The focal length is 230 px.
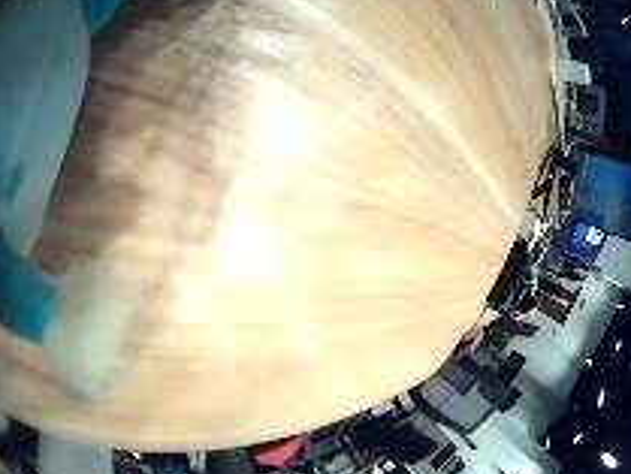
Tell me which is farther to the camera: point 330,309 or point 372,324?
point 372,324

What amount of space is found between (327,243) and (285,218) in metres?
0.027

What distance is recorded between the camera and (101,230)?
60 millimetres

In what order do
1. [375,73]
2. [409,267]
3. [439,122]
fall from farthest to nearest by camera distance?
[409,267] > [439,122] > [375,73]

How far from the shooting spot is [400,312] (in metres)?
0.182

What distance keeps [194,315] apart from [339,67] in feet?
0.408

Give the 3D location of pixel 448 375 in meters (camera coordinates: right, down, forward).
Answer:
(2.128, 2.245, 2.989)

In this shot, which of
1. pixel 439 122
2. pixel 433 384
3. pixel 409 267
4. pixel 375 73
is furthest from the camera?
pixel 433 384

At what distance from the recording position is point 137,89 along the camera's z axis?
0.049 metres

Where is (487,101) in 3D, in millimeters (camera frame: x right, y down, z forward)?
(140, -105, 134)

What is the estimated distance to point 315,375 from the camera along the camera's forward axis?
163 mm

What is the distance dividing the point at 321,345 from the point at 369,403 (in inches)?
8.24

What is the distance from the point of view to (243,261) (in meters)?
0.093

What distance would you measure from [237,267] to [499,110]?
0.243 metres

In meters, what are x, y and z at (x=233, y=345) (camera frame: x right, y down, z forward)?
(-0.043, 0.059, 0.111)

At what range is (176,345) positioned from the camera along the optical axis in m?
0.094

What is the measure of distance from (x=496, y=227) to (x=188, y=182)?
315 mm

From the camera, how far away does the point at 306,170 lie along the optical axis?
9.0 cm

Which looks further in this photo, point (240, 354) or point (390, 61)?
point (240, 354)

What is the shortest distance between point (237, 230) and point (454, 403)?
4617 mm

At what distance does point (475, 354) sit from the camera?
373.3 cm

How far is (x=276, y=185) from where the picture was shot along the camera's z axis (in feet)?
0.283
